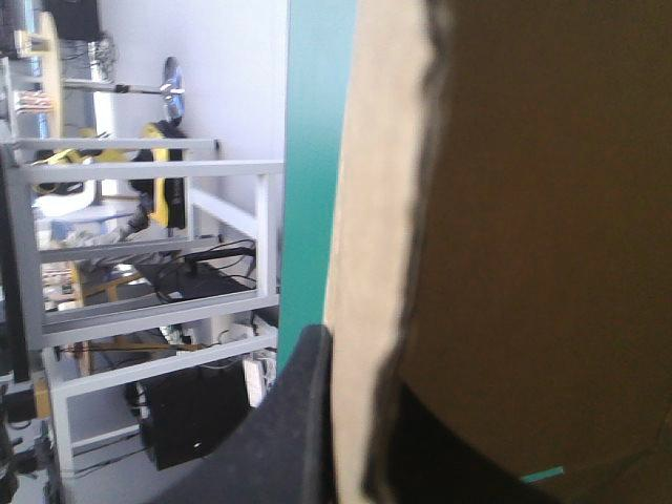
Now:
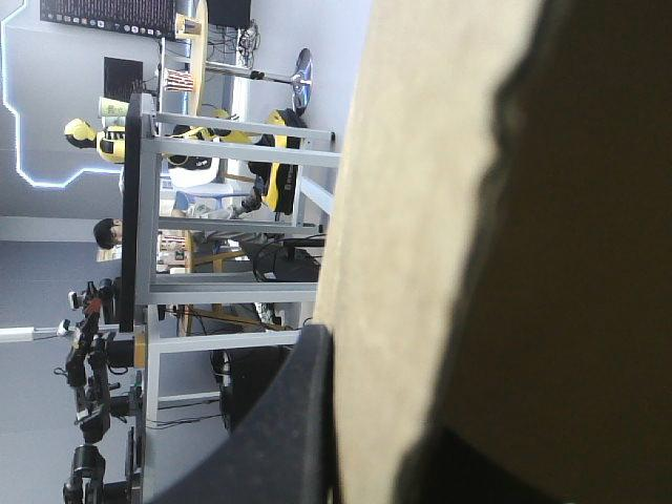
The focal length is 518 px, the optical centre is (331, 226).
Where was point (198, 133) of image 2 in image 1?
[66, 157]
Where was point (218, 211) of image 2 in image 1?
[103, 236]
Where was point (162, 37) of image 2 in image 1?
[3, 57]
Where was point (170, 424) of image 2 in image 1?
[89, 470]
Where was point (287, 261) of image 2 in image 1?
[191, 278]
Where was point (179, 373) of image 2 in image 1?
[89, 414]
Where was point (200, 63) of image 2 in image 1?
[55, 82]
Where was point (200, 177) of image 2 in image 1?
[74, 203]
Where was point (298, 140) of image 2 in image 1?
[180, 151]
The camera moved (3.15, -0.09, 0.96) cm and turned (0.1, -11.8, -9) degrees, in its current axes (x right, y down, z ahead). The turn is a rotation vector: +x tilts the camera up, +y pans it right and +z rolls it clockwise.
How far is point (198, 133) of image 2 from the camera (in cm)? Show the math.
In image 1: (66, 157)
Lens distortion: small
Corrected for the turn = (66, 157) rotated by (-0.1, 11.8, 9) degrees = (202, 133)
Shift in x = 202 - 198 = 4 px, too small to triangulate
Depth ~ 327.6 cm
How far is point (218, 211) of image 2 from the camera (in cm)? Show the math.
In image 1: (103, 236)
Lens distortion: small
Corrected for the turn = (103, 236) rotated by (-0.1, 11.8, 9) degrees = (222, 211)
Shift in x = 222 - 218 = 4 px, too small to triangulate
Depth ~ 402.1 cm
